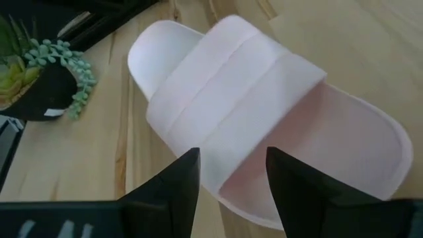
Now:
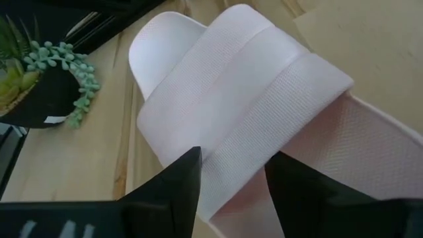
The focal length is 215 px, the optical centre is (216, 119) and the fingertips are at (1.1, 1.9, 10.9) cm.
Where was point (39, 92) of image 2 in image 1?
[41, 86]
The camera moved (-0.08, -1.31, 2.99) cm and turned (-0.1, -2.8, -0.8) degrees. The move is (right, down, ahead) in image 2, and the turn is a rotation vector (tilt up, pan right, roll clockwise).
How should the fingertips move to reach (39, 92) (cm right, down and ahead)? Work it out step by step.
Same point in image 1: (41, 86)
Lens distortion: small
With the camera's turn undone = (41, 86) rotated by (0.1, 2.8, 0.8) degrees = (58, 85)
Shift in x = 58 - 39 = 19 px
Pixels from centre = 58 - 216 = -158 px
Depth = (focal length × move right - pixels from centre × move ahead) / shift = (215 × (-0.08) - (-158) × 2.99) / 19 = (-17.2 - (-472.42)) / 19 = 455.22 / 19 = 24.0 cm
Right of the camera ≈ -20.0 cm
Down from the camera ≈ -3.1 cm
Offset = (right, down, depth) - fingertips = (-20.0, -3.1, 24.0) - (1.1, 1.9, 10.9) = (-21.1, -5.0, 13.1) cm
Between the fingers? no
